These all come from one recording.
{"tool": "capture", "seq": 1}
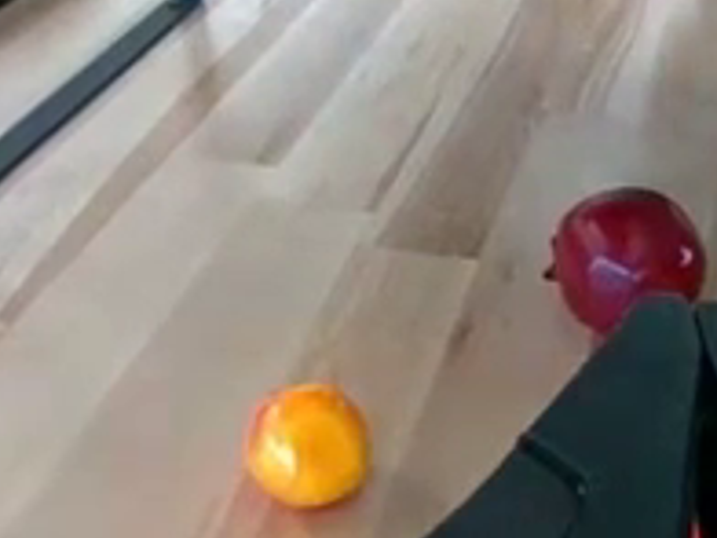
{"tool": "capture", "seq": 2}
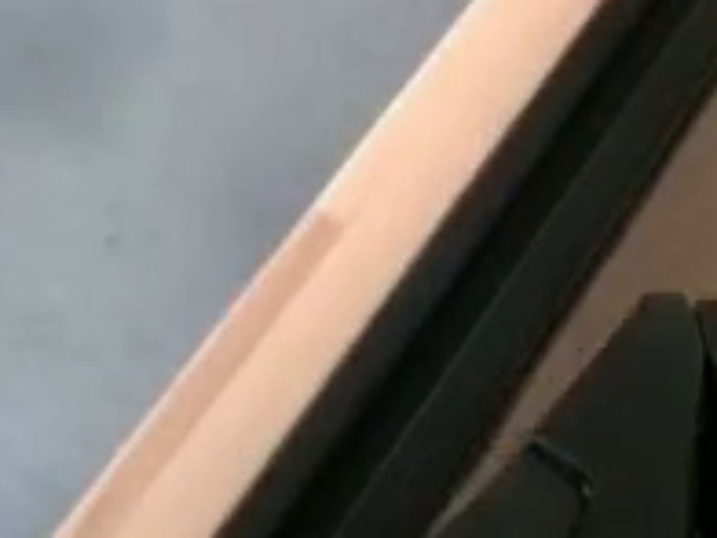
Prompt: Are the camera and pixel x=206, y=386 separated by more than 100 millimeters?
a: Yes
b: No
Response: a

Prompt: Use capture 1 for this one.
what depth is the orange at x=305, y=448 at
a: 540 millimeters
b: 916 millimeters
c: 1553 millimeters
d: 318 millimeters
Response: d

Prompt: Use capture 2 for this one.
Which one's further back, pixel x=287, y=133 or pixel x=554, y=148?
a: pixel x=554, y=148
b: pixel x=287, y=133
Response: b

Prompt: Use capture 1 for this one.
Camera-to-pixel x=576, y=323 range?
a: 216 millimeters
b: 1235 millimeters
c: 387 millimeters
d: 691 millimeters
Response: c

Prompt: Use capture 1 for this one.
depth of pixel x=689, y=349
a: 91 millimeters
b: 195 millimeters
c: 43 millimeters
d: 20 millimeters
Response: a

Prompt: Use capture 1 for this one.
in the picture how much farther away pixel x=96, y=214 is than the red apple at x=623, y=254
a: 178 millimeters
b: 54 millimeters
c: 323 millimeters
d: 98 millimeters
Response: d

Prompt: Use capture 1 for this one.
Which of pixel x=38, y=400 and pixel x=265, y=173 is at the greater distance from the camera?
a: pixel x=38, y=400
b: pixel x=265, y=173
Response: b

